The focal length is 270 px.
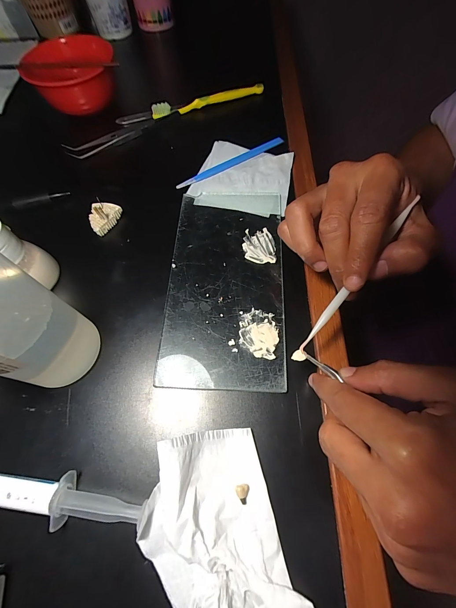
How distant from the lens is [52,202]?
292 millimetres

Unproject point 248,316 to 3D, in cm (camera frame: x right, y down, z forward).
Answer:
(1.7, 1.0, 22.6)

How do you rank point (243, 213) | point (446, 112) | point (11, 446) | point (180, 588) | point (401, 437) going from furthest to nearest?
point (446, 112)
point (243, 213)
point (11, 446)
point (180, 588)
point (401, 437)

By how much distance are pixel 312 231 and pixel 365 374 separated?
0.100 meters

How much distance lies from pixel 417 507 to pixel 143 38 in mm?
703

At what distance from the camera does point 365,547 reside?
6.32 inches

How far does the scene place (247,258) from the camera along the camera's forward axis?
250 millimetres

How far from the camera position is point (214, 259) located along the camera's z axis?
253mm

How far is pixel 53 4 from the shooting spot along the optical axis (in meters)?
0.432

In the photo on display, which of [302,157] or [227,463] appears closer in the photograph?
[227,463]

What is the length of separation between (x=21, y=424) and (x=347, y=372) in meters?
0.236

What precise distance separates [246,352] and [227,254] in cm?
9.5

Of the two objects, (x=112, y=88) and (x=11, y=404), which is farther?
(x=112, y=88)

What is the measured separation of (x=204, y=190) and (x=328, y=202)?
148 mm

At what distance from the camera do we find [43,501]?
0.165 metres

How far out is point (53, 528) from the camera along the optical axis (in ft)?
0.532

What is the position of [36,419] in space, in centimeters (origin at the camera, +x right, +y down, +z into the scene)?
(-14.2, 8.6, 20.0)

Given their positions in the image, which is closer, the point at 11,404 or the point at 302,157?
the point at 11,404

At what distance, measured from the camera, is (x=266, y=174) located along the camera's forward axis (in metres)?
0.295

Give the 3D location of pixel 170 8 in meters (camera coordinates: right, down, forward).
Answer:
(-0.097, -0.494, 0.451)

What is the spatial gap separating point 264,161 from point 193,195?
0.296 feet

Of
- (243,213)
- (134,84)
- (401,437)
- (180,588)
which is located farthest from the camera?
(134,84)

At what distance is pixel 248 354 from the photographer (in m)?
0.212
